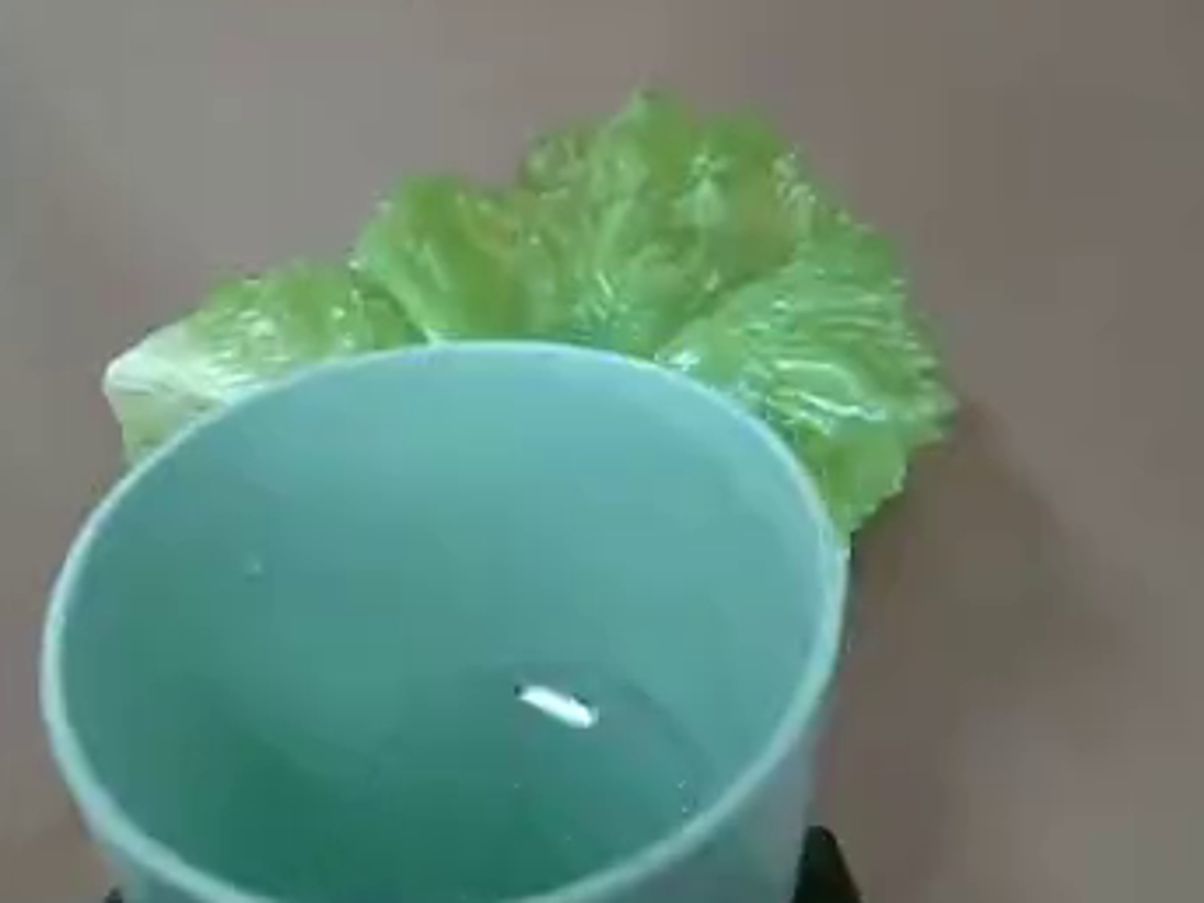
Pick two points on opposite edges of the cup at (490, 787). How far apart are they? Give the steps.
Actual size ≈ 5.5 cm
Edges: (71, 787), (810, 787)
Size in pixels = 810 - 71 = 739 px
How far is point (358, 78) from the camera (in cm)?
39.3
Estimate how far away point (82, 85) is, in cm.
43.3
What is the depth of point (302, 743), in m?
0.143
